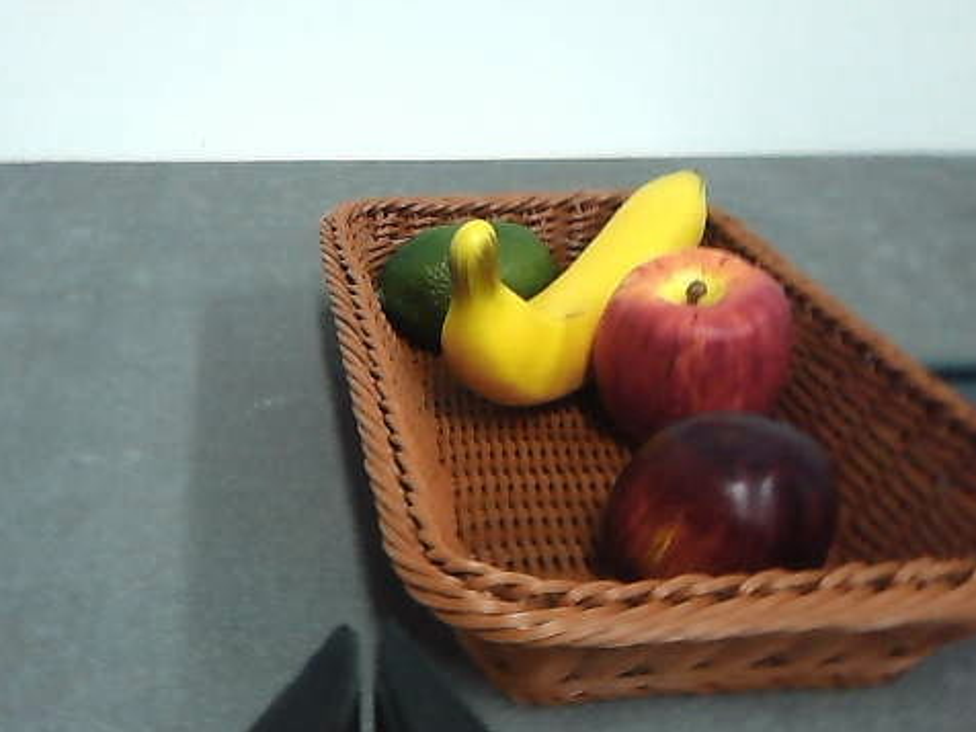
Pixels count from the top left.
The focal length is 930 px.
Question: If the camera's view of one object were obstructed by the other after lining them up, which would be doing the obstructing, the yellow banana or the plum?
Answer: The plum.

Question: Cropping away the half of the image without the plum, which half would be kept, right or left?
Answer: Right.

Question: Scrolling through this picture from its upper end, which of the yellow banana or the plum do you come across first?
Answer: The yellow banana.

Question: If a scanner read this picture from top to bottom, which of the yellow banana or the plum would get scanned first?
Answer: The yellow banana.

Question: Which one, the plum or the yellow banana, is not the leftmost of the two?
Answer: The plum.

Question: To crop this photo so the red apple is cut out but the green fruit near (427, 281) stays in, which side should be trimmed: right or left?
Answer: Right.

